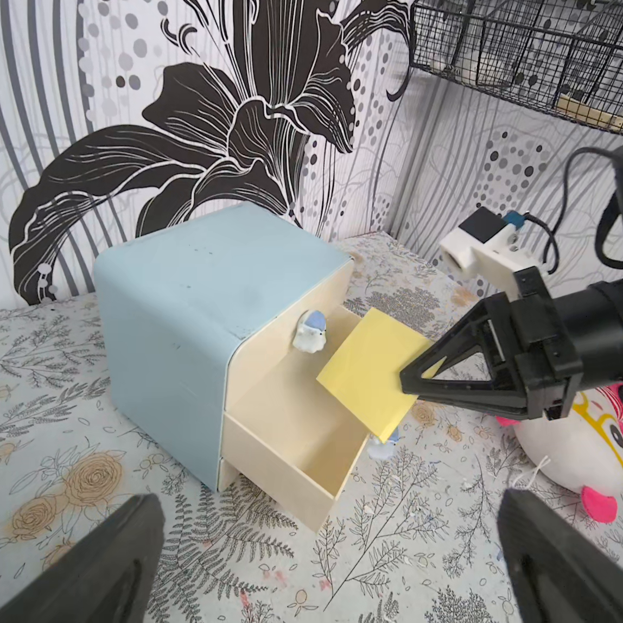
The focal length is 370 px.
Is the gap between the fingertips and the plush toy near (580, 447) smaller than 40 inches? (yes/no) yes
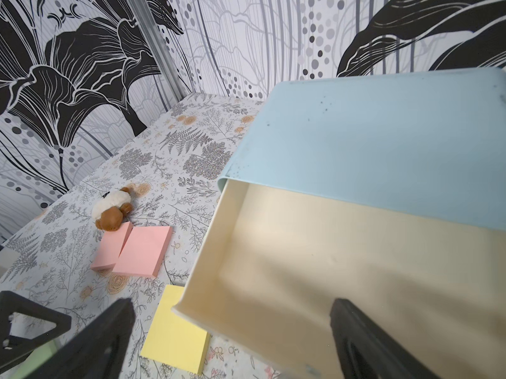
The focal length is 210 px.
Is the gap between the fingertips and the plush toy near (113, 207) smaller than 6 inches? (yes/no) no
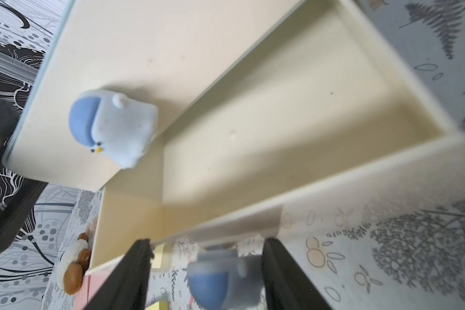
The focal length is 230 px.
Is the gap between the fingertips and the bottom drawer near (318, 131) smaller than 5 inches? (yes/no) yes
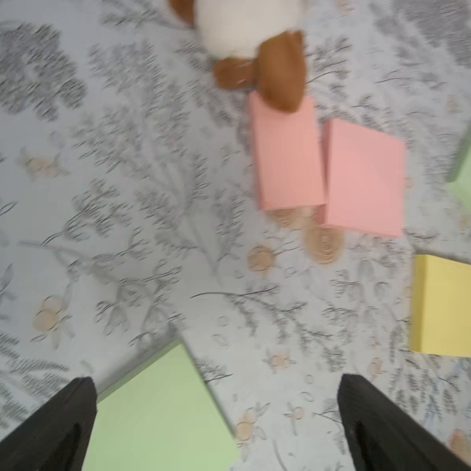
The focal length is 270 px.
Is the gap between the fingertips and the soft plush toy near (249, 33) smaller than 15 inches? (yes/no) yes
